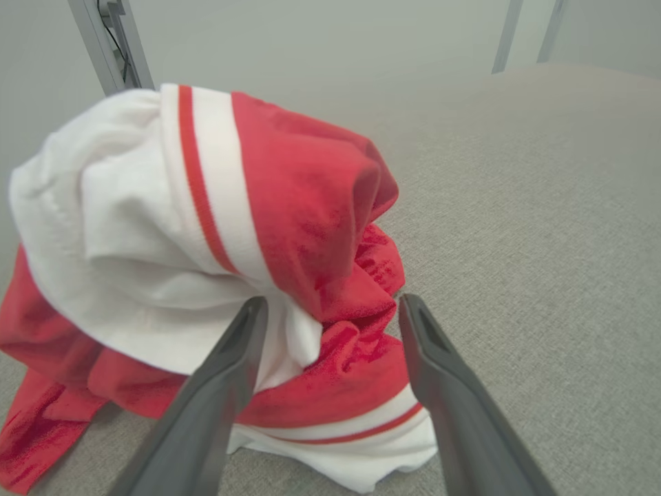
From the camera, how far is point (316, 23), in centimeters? 65 cm from the camera.
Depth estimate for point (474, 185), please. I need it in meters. 0.25 m.
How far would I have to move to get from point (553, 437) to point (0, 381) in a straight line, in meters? Close to 0.28 m.
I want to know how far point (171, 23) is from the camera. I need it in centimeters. 52 cm from the camera.
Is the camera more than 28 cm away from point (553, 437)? no
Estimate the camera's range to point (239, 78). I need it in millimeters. Looks like 621 mm.
